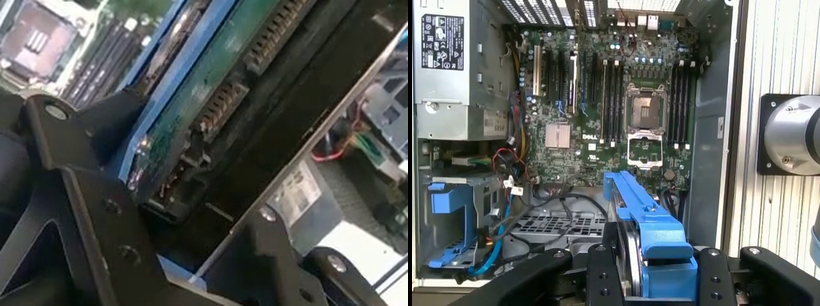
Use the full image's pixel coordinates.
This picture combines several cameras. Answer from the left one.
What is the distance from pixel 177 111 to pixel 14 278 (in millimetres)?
53

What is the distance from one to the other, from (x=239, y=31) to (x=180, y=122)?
2.3 centimetres

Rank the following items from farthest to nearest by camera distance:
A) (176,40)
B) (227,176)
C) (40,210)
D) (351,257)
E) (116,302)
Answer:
1. (351,257)
2. (176,40)
3. (227,176)
4. (40,210)
5. (116,302)

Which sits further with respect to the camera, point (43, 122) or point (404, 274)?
point (404, 274)

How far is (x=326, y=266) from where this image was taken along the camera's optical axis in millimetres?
122

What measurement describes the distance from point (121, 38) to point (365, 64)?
37.8 centimetres

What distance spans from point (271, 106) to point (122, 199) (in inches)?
1.47

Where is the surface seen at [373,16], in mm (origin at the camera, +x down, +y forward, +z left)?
(-26, 103, -32)

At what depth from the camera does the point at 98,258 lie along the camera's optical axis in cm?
7.6

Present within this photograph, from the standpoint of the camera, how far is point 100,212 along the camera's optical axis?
0.085 metres

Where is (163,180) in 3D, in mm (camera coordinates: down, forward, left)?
(6, 118, 9)

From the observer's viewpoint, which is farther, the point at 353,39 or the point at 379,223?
the point at 379,223

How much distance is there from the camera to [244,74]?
4.38 inches

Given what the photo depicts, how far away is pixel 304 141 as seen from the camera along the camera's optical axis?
113 millimetres

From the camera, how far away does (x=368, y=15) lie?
103mm

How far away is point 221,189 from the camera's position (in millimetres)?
117

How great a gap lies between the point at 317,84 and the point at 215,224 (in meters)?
0.038

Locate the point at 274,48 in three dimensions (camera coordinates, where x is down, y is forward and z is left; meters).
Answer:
(-0.021, 0.108, -0.014)

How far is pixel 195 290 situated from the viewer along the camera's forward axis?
96mm

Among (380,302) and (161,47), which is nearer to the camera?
(380,302)

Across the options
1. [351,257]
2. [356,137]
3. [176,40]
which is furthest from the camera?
[356,137]

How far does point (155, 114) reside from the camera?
0.426 ft
